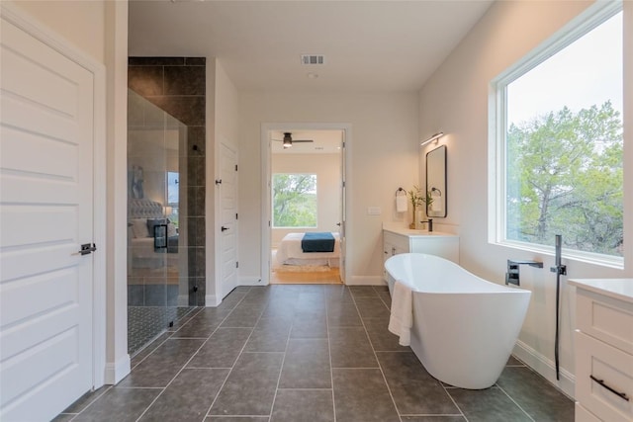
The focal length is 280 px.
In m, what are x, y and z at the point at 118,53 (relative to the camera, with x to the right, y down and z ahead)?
(-1.30, -1.03, 1.87)

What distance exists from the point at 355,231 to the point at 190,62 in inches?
121

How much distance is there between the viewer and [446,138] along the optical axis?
3.37m

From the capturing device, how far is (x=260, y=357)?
2186 mm

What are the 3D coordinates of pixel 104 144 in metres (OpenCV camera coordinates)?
(-1.35, -0.42, 1.81)

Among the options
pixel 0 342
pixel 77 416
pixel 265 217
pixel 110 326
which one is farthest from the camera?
pixel 265 217

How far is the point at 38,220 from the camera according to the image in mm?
1411

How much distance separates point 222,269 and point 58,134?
2311 millimetres

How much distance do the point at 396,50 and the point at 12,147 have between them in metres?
3.32

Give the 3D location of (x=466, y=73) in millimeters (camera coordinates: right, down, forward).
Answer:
(1530, -1404, 2908)

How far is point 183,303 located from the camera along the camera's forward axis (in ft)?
10.9

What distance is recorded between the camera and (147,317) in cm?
254

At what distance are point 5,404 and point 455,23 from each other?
13.3 ft

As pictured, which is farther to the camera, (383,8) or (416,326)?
(383,8)

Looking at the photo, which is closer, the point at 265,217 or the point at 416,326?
the point at 416,326

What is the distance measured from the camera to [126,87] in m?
2.00

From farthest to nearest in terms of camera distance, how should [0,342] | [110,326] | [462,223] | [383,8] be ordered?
1. [462,223]
2. [383,8]
3. [110,326]
4. [0,342]

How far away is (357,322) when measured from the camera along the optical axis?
285 cm

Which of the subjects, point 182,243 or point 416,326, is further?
point 182,243

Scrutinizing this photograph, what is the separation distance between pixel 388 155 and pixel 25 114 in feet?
12.8

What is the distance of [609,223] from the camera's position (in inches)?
62.1

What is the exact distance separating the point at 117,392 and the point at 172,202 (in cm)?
173

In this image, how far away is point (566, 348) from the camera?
1.75 metres
